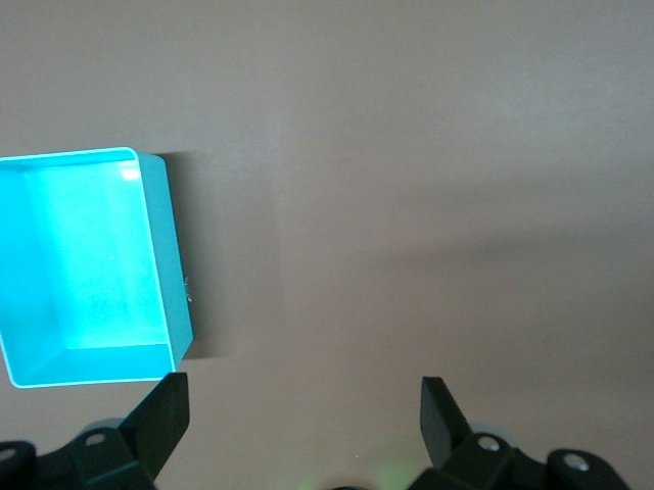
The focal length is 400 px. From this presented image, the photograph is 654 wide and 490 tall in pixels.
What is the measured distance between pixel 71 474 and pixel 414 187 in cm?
55.6

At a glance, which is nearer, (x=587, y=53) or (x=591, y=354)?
(x=587, y=53)

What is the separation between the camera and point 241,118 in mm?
581

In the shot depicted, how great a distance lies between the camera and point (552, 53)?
553mm

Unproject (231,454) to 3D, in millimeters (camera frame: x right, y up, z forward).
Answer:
(-177, -368, 704)

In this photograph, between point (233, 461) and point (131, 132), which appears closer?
point (131, 132)

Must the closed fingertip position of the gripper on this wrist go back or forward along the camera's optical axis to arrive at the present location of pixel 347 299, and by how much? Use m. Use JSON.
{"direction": "forward", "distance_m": 0.473}

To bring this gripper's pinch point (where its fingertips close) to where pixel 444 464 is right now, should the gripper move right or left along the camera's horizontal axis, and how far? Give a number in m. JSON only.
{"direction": "right", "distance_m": 0.039}

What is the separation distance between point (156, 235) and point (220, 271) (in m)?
0.116

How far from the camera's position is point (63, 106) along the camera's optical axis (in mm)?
582

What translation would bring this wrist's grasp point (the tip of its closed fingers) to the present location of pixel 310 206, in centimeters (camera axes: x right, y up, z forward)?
(-2.0, 12.8, 44.2)

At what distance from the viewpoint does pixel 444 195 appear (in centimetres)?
59.9

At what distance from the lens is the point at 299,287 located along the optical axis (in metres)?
0.634

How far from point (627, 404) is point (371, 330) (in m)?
0.458

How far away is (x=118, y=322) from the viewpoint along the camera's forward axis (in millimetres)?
657

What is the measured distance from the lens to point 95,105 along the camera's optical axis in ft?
1.906

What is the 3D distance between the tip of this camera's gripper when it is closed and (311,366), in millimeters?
518

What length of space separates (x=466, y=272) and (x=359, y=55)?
1.187 ft

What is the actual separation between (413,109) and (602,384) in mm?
553

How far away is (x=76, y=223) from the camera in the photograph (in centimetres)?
62.3

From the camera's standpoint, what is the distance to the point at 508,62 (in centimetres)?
55.7

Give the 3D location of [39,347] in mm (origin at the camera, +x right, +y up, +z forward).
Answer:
(-462, -156, 624)

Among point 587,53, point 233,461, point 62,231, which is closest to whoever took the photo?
point 587,53

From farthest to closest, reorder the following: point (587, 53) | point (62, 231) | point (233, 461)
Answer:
point (233, 461) → point (62, 231) → point (587, 53)

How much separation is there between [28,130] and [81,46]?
0.494 ft

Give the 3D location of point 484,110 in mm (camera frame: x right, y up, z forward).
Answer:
(224, 201, 571)
